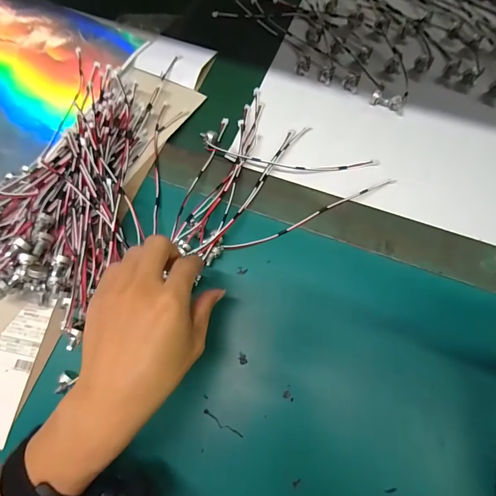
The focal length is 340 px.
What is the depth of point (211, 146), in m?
0.39
